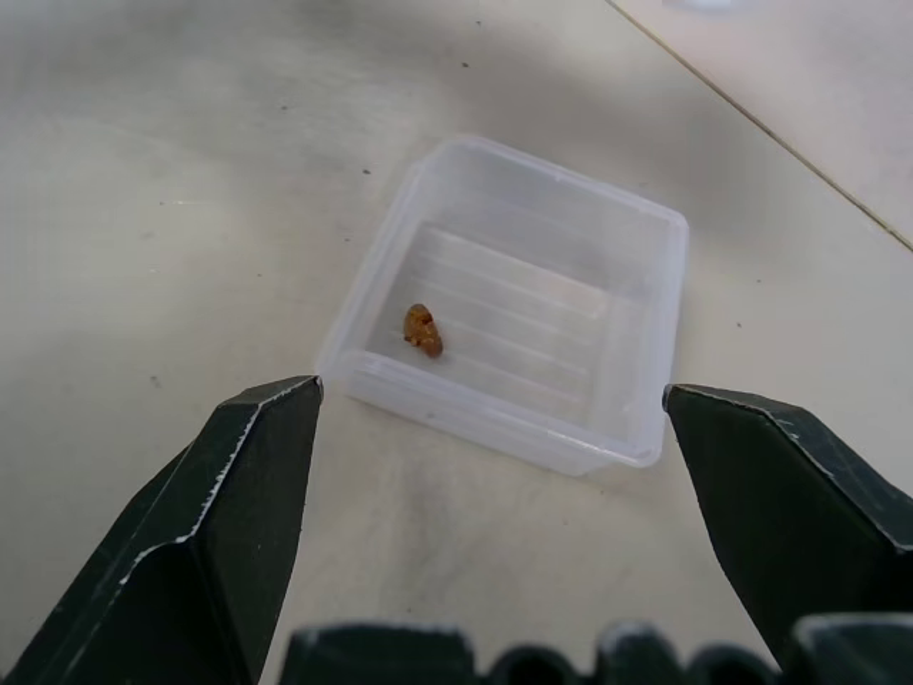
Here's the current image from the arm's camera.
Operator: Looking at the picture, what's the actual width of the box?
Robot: 4.8 in.
